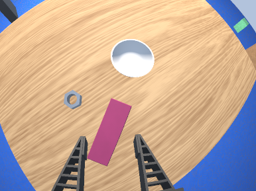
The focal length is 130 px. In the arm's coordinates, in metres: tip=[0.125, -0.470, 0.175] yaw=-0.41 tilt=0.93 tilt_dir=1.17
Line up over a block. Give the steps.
Block: pixel (108, 132)
Where the gripper would land if lowered vertically: (110, 131)
Error right in the image ≈ -0.002 m
Error up in the image ≈ -0.002 m
Image right, in the arm's axes = (cos(yaw), sin(yaw)) = (cos(-0.41), sin(-0.41)) = (0.917, -0.399)
Image up, in the arm's axes = (-sin(yaw), cos(yaw)) = (0.399, 0.917)
Move = error right × image right + error up × image up = -0.002 × (0.917, -0.399) + (-0.002) × (0.399, 0.917) = (-0.003, -0.001) m
New position = tip + move = (0.125, -0.470) + (-0.003, -0.001) = (0.122, -0.471) m
Distance to move = √((-0.003)² + (-0.001)²) = 0.003 m
Already lined up (within 0.02 m)? 0.003 < 0.02, so yes
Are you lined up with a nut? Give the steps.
Nut: pixel (68, 97)
Where the gripper would land if lowered vertically: (110, 131)
Error right in the image ≈ -0.082 m
Error up in the image ≈ 0.066 m
Image right, in the arm's axes = (cos(yaw), sin(yaw)) = (cos(-0.41), sin(-0.41)) = (0.917, -0.399)
Image up, in the arm's axes = (-sin(yaw), cos(yaw)) = (0.399, 0.917)
Move = error right × image right + error up × image up = -0.082 × (0.917, -0.399) + 0.066 × (0.399, 0.917) = (-0.049, 0.093) m
New position = tip + move = (0.125, -0.470) + (-0.049, 0.093) = (0.076, -0.377) m
Distance to move = √((-0.049)² + 0.093²) = 0.105 m
Lined up (within 0.02 m)? 0.105 ≥ 0.02, so no
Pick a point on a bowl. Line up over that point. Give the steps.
Bowl: pixel (132, 57)
Where the gripper would land if lowered vertically: (110, 131)
Error right in the image ≈ 0.052 m
Error up in the image ≈ 0.150 m
Image right, in the arm's axes = (cos(yaw), sin(yaw)) = (cos(-0.41), sin(-0.41)) = (0.917, -0.399)
Image up, in the arm's axes = (-sin(yaw), cos(yaw)) = (0.399, 0.917)
Move = error right × image right + error up × image up = 0.052 × (0.917, -0.399) + 0.150 × (0.399, 0.917) = (0.108, 0.117) m
New position = tip + move = (0.125, -0.470) + (0.108, 0.117) = (0.233, -0.353) m
Distance to move = √(0.108² + 0.117²) = 0.159 m
Already lined up (within 0.02 m)? 0.159 ≥ 0.02, so no
